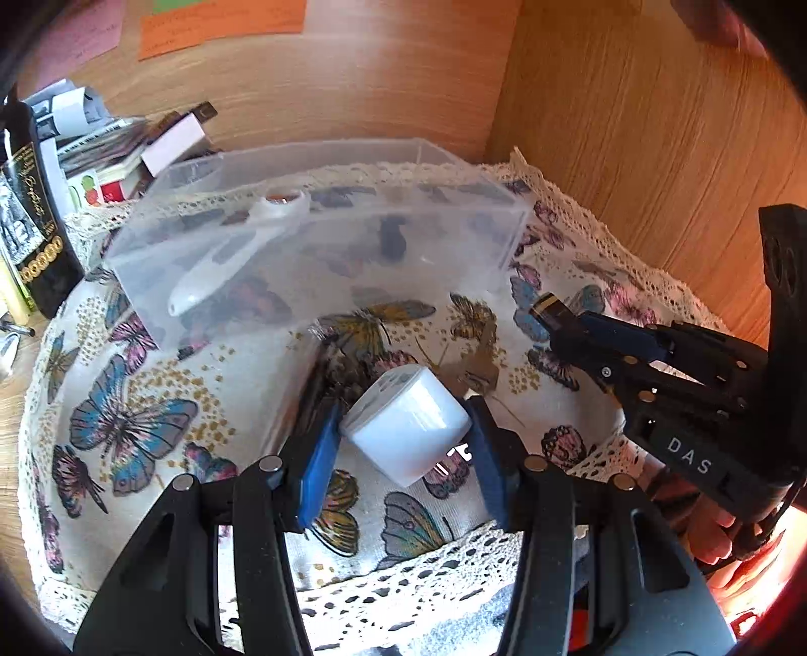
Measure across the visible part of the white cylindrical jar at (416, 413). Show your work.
Real size ≈ 3.5 cm
Edges: (369, 460), (444, 386)
Size in pixels = √((444 - 369)² + (460 - 386)²) = 105 px
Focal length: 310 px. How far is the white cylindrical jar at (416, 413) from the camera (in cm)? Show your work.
Distance from the camera = focal length · real size / size in pixels = 310 · 3.5 / 105 = 10.3 cm
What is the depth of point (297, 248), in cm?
14.5
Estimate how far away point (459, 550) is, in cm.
10.8
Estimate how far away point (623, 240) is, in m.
0.296
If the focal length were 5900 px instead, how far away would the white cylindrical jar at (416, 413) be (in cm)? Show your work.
Distance from the camera = focal length · real size / size in pixels = 5900 · 3.5 / 105 = 196.7 cm
